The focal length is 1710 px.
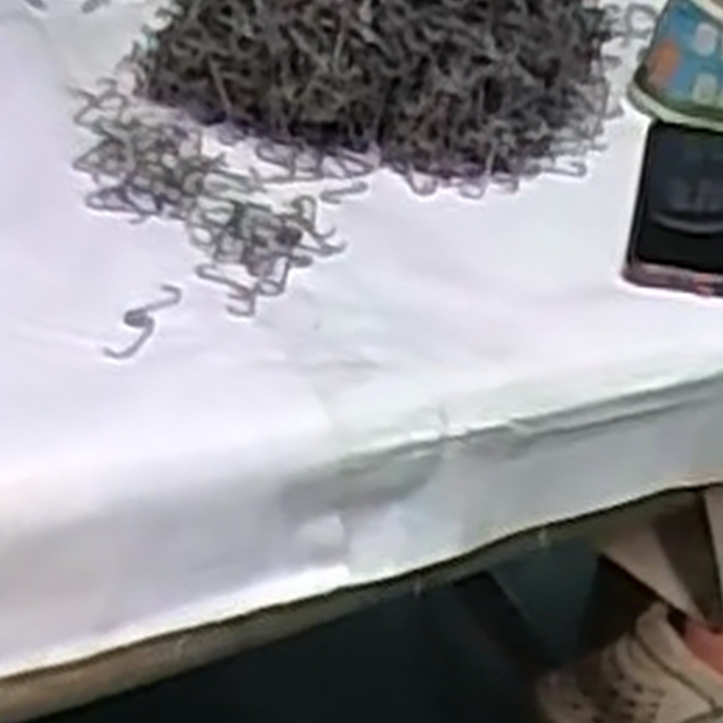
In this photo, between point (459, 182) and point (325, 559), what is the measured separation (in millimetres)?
259

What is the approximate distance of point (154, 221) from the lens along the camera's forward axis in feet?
2.742

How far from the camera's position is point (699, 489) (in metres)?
0.845

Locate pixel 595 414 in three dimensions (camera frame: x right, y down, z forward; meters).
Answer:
(0.106, 0.024, 0.766)

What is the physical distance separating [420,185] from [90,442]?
11.15 inches

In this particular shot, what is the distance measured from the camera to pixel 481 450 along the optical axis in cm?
74.0

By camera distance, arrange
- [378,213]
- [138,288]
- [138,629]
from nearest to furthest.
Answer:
1. [138,629]
2. [138,288]
3. [378,213]

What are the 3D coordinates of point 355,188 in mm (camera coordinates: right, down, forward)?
(-3, -89, 886)

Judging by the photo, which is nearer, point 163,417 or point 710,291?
point 163,417

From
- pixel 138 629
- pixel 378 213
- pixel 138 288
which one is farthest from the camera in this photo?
pixel 378 213

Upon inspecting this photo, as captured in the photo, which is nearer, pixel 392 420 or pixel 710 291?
pixel 392 420

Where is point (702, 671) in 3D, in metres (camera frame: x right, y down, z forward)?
(0.293, 0.267, 1.454)

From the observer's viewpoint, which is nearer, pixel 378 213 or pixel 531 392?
pixel 531 392

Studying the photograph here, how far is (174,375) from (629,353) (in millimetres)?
208

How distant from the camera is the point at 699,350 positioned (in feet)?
2.586

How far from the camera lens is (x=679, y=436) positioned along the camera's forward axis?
79.6cm

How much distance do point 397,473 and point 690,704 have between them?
81.4 centimetres

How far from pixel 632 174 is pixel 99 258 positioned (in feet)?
1.012

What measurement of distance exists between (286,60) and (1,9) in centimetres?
23.5

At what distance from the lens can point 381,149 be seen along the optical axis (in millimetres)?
900

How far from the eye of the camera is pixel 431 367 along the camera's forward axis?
2.464 feet

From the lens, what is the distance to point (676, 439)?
79.6cm

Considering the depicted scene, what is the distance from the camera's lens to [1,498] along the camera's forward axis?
0.665 meters
